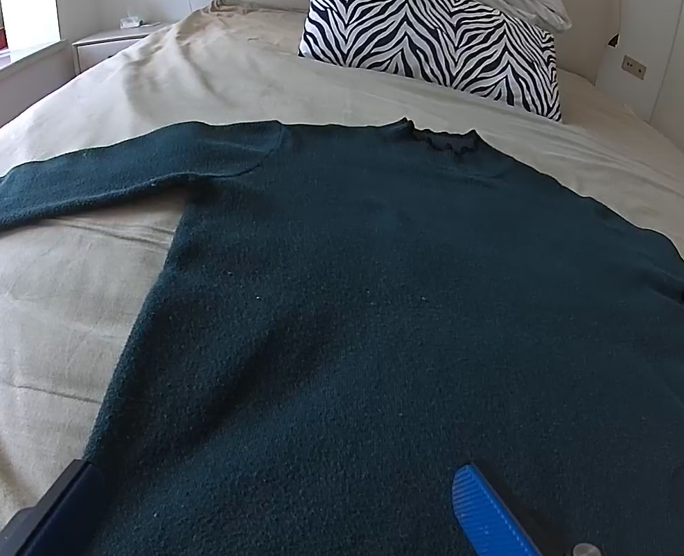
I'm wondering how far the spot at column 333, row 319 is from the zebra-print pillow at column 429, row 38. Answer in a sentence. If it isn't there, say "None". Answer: From the zebra-print pillow at column 429, row 38 to the spot at column 333, row 319 it is 76.5 cm.
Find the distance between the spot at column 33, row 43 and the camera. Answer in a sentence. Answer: The range from the camera to the spot at column 33, row 43 is 122.7 cm.
